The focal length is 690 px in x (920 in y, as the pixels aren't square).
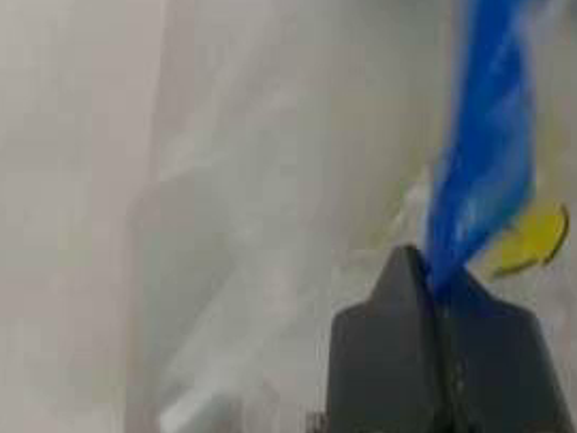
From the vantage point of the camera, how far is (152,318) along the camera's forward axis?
0.335 metres

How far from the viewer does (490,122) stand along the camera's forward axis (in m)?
0.129

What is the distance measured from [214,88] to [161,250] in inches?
2.58

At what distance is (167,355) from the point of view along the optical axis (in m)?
0.346

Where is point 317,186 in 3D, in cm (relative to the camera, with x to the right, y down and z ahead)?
(1.4, -1.0, 31.7)

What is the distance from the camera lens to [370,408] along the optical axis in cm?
10.2

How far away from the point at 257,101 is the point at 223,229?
0.160 feet

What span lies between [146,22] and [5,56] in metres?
0.069

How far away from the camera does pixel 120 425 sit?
0.510 meters

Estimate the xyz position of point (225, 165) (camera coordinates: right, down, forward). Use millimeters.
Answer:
(-26, -16, 306)

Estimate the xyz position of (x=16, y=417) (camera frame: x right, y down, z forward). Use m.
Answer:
(-0.186, 0.104, 0.491)

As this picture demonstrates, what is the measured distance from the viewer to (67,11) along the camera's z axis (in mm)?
351

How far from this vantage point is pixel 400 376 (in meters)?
0.107

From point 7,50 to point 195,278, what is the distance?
0.416 feet

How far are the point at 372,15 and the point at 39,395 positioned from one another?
317 millimetres

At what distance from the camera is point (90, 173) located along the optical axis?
0.399 metres

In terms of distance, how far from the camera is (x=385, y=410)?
0.101 m
